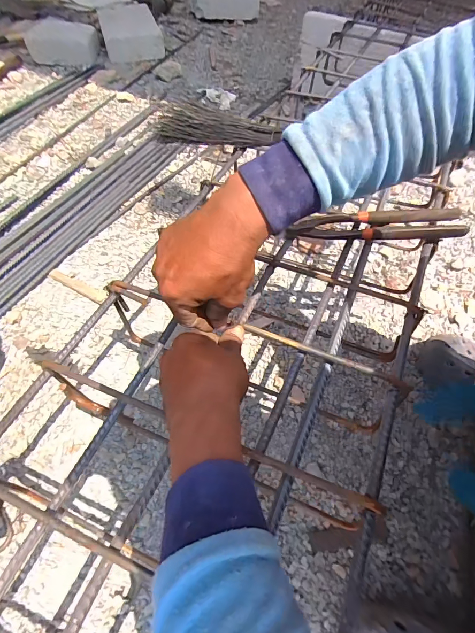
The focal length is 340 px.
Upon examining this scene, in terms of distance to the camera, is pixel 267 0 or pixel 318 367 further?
pixel 267 0

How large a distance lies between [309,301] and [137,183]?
49.6 centimetres

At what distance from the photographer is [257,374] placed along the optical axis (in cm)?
55.1

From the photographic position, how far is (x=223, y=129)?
0.577 meters

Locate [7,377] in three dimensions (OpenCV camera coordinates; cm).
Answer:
(-34.8, 9.2, 52.1)

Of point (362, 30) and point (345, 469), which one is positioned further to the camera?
point (362, 30)

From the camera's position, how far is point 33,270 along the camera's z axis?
65.2cm

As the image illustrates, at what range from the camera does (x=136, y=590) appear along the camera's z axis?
388 mm

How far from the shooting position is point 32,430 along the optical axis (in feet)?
1.563

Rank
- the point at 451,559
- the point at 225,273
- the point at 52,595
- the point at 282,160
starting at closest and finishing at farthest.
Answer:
1. the point at 282,160
2. the point at 225,273
3. the point at 52,595
4. the point at 451,559

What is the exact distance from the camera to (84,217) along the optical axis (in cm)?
75.4

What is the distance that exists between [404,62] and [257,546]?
0.299 m

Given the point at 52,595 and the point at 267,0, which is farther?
the point at 267,0

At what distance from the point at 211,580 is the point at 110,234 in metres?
0.691

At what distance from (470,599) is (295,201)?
0.494 meters

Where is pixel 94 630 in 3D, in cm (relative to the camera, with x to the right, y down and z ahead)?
(-15.0, 33.1, 36.4)

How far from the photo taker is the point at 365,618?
13.83 inches

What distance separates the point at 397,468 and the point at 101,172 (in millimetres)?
869

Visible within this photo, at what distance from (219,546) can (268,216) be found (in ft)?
0.668

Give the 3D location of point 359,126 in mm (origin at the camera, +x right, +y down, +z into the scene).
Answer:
(82, -127, 231)

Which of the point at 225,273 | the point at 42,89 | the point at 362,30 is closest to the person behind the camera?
the point at 225,273

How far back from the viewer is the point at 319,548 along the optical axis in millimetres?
423

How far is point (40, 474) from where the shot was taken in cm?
44.9
